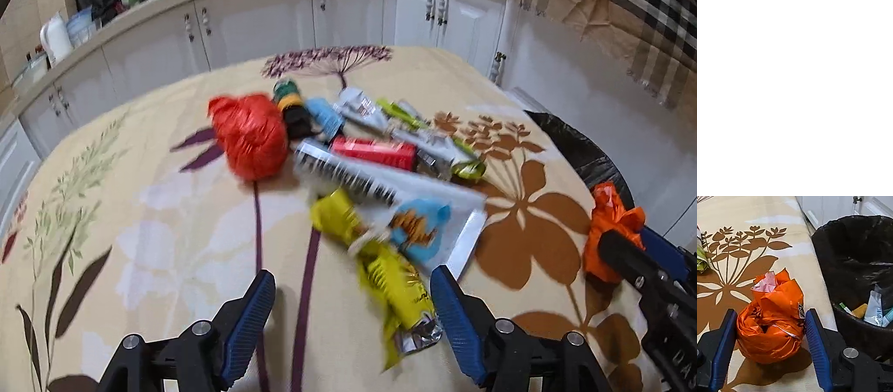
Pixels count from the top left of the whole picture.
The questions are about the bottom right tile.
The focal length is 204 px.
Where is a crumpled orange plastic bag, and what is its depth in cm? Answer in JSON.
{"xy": [771, 325], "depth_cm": 11.1}
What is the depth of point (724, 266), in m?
0.207
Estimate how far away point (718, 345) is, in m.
0.083
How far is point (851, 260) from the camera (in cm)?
41.8
